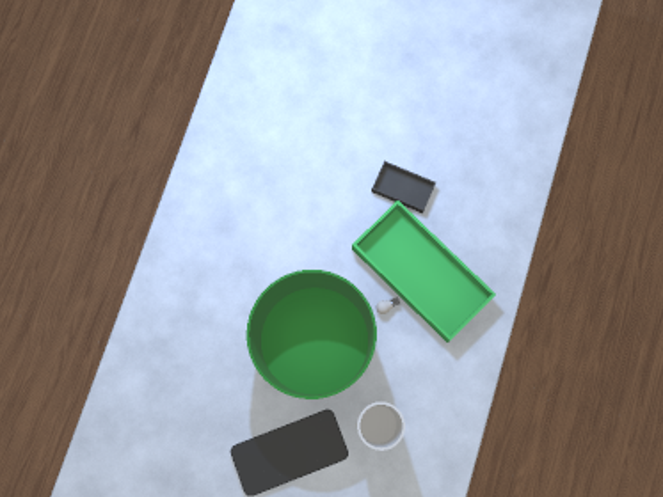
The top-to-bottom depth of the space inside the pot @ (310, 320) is 96 millimeters.
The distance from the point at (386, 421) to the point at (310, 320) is 175 millimeters.
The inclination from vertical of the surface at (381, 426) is 90 deg.
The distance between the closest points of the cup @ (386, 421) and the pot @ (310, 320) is 33 millimeters.
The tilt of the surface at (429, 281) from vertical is 90 deg.
